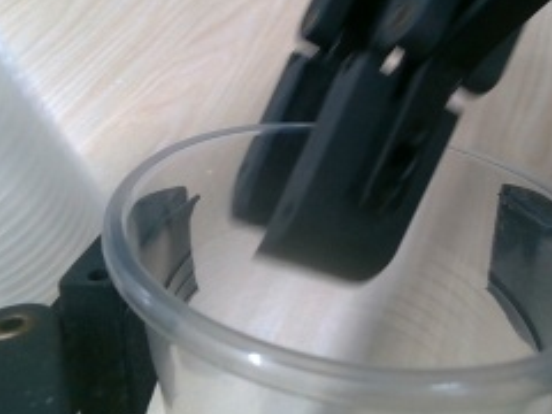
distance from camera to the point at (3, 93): 13.7 centimeters
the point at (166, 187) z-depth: 10.4 centimeters
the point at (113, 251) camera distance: 7.3 centimeters
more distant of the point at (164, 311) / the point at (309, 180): The point at (309, 180)
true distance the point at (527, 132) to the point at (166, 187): 17.0 centimeters
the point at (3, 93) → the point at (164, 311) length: 10.5 centimeters
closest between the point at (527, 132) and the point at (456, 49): The point at (456, 49)
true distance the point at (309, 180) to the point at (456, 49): 3.2 centimeters
